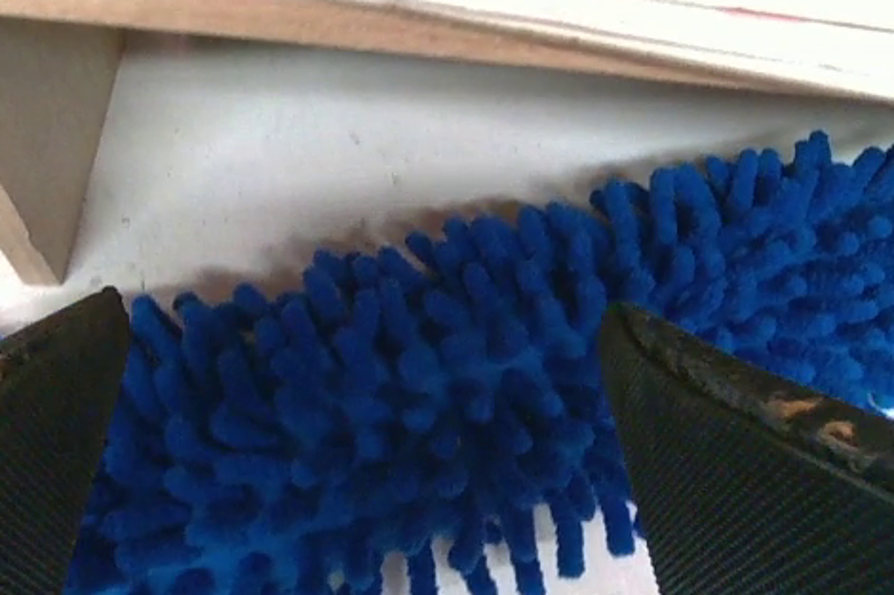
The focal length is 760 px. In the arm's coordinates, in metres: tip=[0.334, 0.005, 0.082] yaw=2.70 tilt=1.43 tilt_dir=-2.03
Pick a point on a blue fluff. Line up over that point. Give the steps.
Blue fluff: pixel (392, 428)
Going straight down, the gripper lands at: (350, 369)
Gap right in the image ≈ 0.010 m
Gap up in the image ≈ -0.012 m
Image right, in the arm's axes = (cos(yaw), sin(yaw)) = (cos(2.70), sin(2.70)) = (-0.904, 0.427)
Image up, in the arm's axes = (-sin(yaw), cos(yaw)) = (-0.427, -0.904)
Move = gap right * image right + gap up * image up = 0.010 * (-0.904, 0.427) + (-0.012) * (-0.427, -0.904) = (-0.004, 0.015) m
New position = tip + move = (0.334, 0.005) + (-0.004, 0.015) = (0.330, 0.020) m
Length of the move = sqrt((-0.004)^2 + 0.015^2) = 0.016 m
Lined up already (within 0.02 m)? 0.016 < 0.02, so yes
